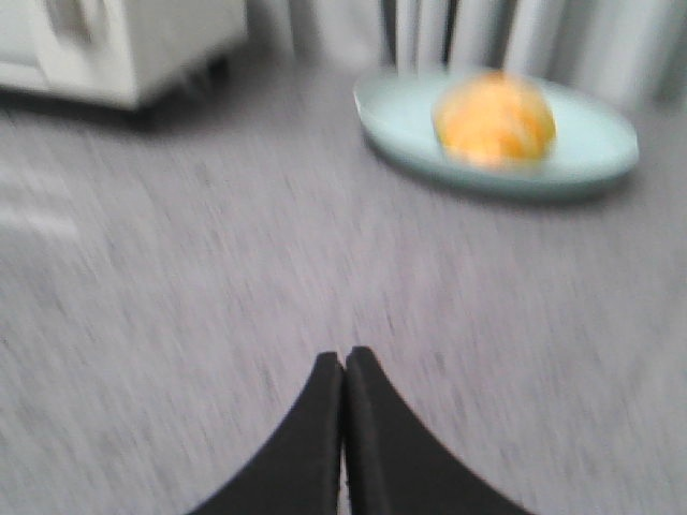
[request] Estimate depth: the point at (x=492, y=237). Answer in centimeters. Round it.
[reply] 30 centimeters.
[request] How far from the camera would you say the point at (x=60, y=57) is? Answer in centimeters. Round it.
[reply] 33 centimeters.
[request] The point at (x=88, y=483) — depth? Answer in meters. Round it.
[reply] 0.16 meters.
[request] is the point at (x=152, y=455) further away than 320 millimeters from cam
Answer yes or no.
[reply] No.
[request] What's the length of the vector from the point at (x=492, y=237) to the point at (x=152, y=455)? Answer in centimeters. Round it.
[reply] 21 centimeters.
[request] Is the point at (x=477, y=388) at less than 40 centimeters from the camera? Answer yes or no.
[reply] Yes.
